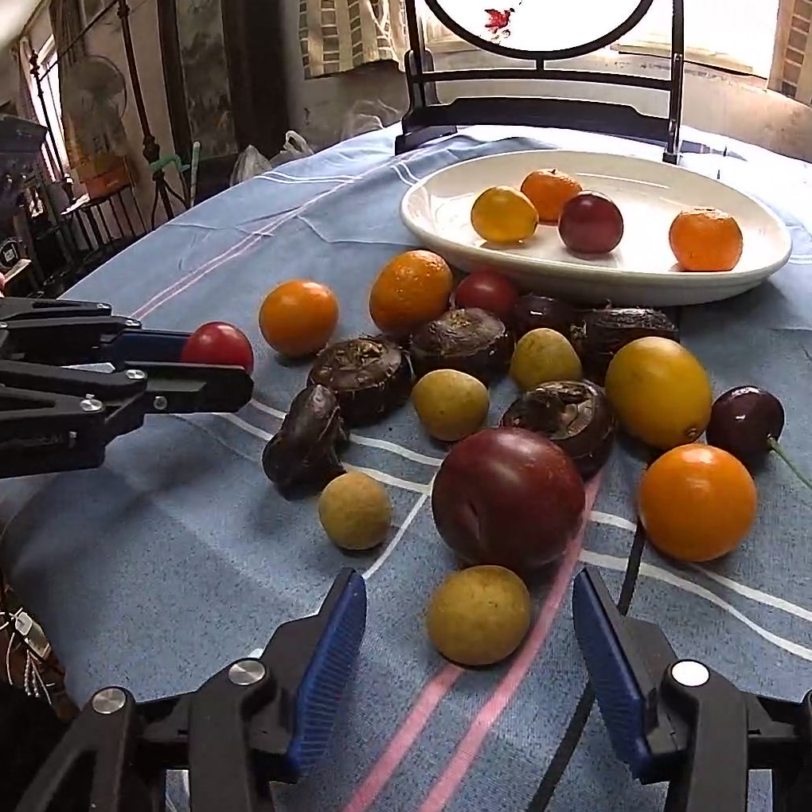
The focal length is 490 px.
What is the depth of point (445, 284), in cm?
20.9
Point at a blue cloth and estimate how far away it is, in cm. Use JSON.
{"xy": [130, 571], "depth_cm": 13.0}
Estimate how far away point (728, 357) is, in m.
0.206
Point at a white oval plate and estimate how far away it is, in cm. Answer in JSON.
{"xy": [651, 190], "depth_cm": 34.1}
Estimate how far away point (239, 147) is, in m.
1.346
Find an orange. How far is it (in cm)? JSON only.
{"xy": [696, 500], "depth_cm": 12.2}
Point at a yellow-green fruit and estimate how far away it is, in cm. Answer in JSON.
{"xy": [478, 610], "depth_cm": 11.1}
